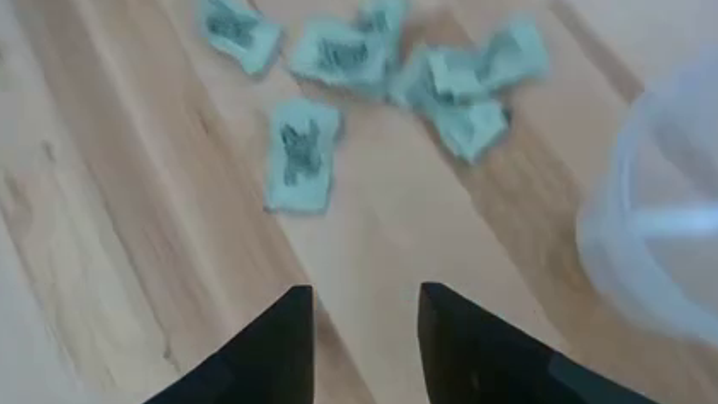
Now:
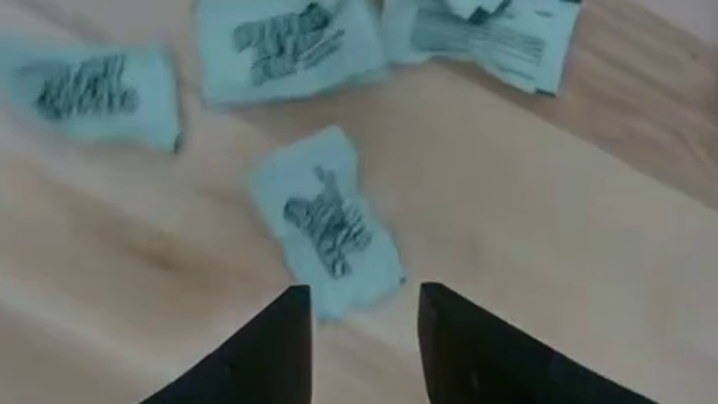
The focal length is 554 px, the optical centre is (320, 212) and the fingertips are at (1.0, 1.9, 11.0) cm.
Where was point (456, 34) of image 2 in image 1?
[431, 102]
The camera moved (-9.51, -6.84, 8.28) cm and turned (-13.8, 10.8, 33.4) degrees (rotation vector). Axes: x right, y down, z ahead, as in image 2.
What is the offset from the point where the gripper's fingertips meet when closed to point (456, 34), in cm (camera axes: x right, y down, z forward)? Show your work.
In image 1: (431, 102)
Lens distortion: small
With the camera's turn undone = (431, 102) rotated by (13.8, -10.8, -33.4) degrees = (211, -55)
Disparity in x = 211 − 456 = -245 px
Pixels from centre = 211 − 320 = -109 px
Depth = (focal length × move right − pixels from centre × move ahead) ÷ disparity = (554 × (-9.51) − (-109) × 8.28) ÷ (-245) = (-5268.54 − (-902.52)) ÷ (-245) = -4366.02 ÷ (-245) = 17.8 cm
Right of the camera = (x − centre x) × depth ÷ focal length = (456 − 320) × 17.8 ÷ 554 = 4.4 cm
Down from the camera = (y − centre y) × depth ÷ focal length = (34 − 212) × 17.8 ÷ 554 = -5.7 cm
Offset = (right, down, depth) − fingertips = (4.4, -5.7, 17.8) − (1.0, 1.9, 11.0) = (3.4, -7.6, 6.8) cm
Between the fingers? no
